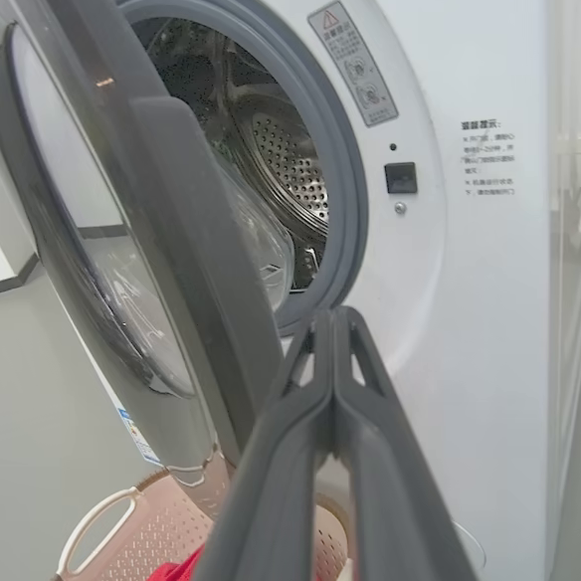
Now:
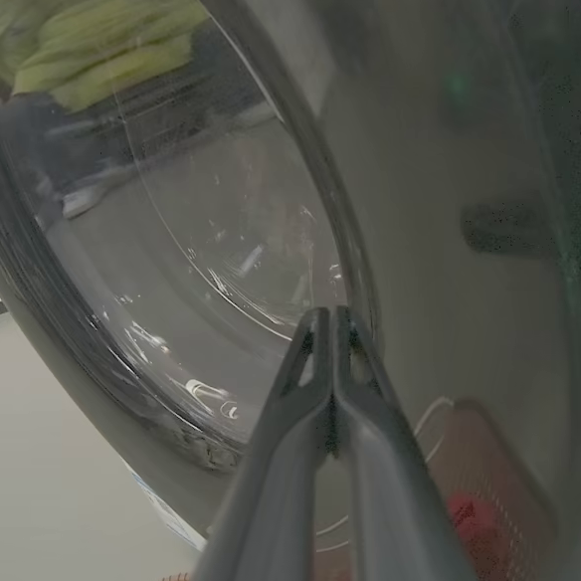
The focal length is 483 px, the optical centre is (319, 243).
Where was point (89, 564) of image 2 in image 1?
[86, 495]
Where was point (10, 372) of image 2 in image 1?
out of view
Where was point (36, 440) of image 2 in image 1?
[17, 411]
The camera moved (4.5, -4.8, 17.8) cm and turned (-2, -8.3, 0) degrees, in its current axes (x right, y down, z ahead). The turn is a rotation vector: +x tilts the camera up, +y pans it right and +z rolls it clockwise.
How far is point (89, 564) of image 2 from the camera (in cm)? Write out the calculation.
Same point in image 1: (86, 495)
Lens distortion: too large to triangulate
Depth by eye ≈ 58.3 cm
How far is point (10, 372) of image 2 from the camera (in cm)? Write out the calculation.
Same point in image 1: out of view, so can't triangulate
Depth by eye ≈ 103.2 cm
